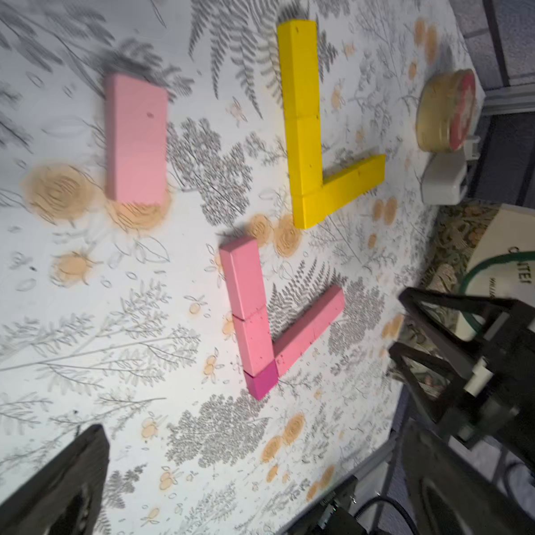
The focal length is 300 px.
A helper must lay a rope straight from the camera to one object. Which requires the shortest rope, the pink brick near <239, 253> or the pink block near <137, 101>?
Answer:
the pink block
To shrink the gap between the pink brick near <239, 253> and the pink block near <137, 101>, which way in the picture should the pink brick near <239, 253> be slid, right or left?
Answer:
left
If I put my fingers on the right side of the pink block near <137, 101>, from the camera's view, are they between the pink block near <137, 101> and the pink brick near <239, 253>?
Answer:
yes
